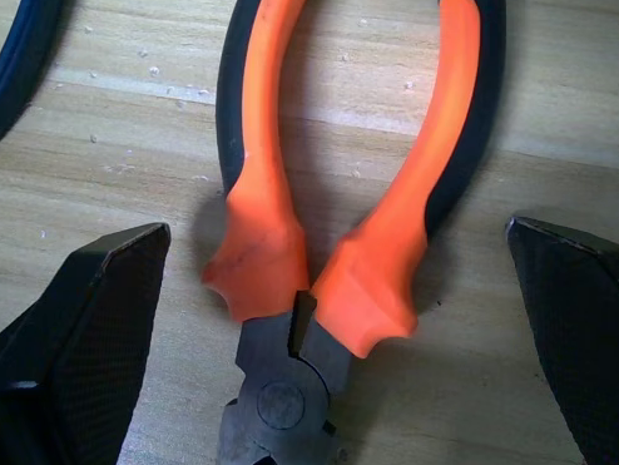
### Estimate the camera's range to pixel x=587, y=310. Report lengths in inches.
3.0

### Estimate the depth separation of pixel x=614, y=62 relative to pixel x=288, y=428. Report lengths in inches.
0.8

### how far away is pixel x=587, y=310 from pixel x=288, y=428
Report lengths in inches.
2.1

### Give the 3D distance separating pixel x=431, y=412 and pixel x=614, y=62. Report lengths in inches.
3.6

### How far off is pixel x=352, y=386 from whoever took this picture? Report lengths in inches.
4.3

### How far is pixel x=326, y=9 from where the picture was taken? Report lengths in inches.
4.8

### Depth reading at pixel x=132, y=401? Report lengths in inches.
3.2

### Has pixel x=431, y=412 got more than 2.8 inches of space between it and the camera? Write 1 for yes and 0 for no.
1

